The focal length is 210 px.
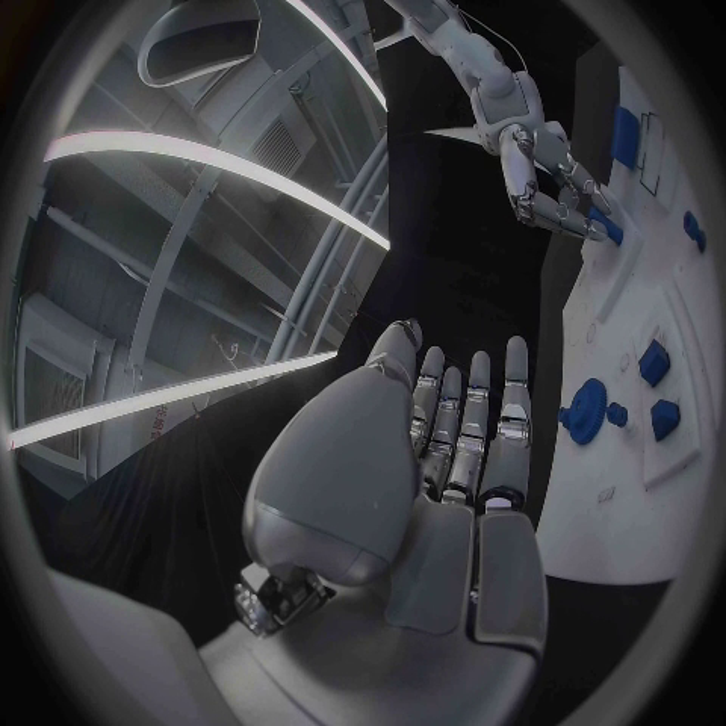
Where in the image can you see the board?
[620,501]

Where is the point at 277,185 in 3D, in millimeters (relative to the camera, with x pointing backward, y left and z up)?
(-1152, 614, 998)

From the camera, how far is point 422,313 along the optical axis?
1371mm

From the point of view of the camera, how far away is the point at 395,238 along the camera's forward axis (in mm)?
1552

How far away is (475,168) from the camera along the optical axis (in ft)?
2.77

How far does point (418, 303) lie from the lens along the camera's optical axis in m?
1.42

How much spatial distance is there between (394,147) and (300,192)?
751mm

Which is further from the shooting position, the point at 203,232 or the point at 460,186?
the point at 203,232

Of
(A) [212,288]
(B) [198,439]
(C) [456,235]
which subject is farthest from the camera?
(A) [212,288]

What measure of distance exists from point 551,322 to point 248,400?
4.650ft

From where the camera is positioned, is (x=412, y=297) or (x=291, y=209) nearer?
(x=412, y=297)

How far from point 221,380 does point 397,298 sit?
161.4 cm

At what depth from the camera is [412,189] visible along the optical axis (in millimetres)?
1204

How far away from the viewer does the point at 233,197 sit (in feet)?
5.12

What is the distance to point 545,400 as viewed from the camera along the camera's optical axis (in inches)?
11.41

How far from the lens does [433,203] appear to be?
1168 mm

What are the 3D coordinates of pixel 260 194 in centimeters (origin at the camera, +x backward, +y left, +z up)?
(-177.5, 113.5, 147.4)

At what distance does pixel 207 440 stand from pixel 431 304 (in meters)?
1.49
